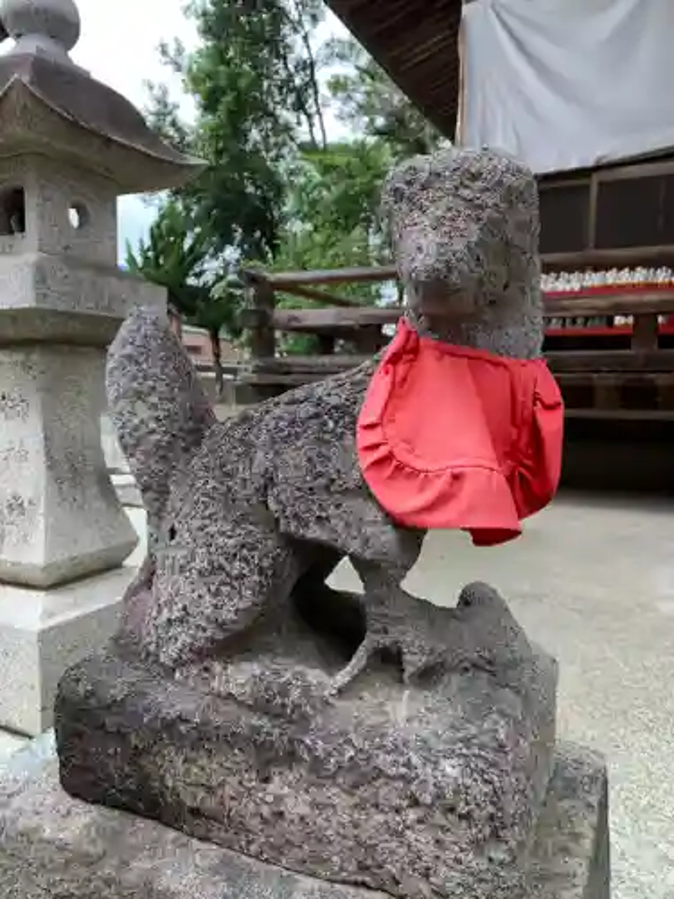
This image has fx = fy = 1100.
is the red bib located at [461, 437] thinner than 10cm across no
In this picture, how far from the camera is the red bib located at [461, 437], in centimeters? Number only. 110.6
